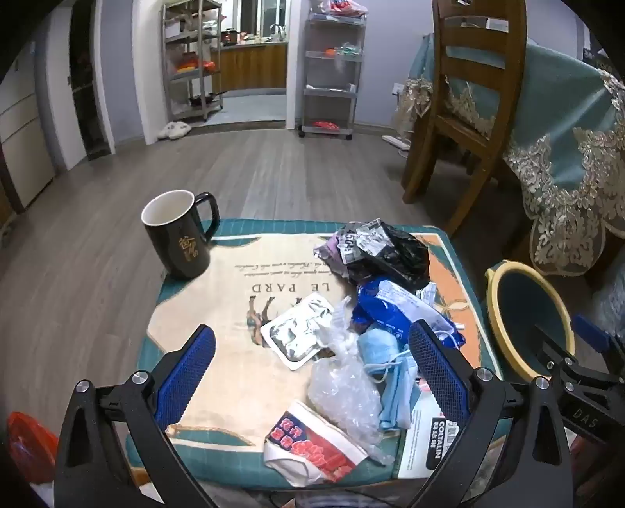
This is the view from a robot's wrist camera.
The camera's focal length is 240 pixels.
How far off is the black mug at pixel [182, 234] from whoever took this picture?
The range from the camera to the black mug at pixel [182, 234] is 27.7 cm.
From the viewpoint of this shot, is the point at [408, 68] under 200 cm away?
Yes
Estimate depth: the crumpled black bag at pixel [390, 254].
Along the camera's viewing axis, the crumpled black bag at pixel [390, 254] is 30.5 cm out.
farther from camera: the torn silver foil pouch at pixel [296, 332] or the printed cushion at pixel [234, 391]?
When the torn silver foil pouch at pixel [296, 332] and the printed cushion at pixel [234, 391] are compared by camera distance, the farther is the torn silver foil pouch.
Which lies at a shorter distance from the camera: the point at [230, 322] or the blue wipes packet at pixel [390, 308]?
Of the point at [230, 322] and the blue wipes packet at pixel [390, 308], the one in front from the camera's view is the blue wipes packet at pixel [390, 308].
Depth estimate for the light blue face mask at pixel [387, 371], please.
Seen from the camera, the light blue face mask at pixel [387, 371] lies at a depth of 20.9 cm.
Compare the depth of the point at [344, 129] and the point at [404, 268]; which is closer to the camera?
Out of the point at [344, 129] and the point at [404, 268], closest to the camera is the point at [404, 268].
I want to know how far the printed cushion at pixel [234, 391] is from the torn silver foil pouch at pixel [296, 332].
The torn silver foil pouch at pixel [296, 332] lies at a distance from the printed cushion at pixel [234, 391] of about 10.5 cm.
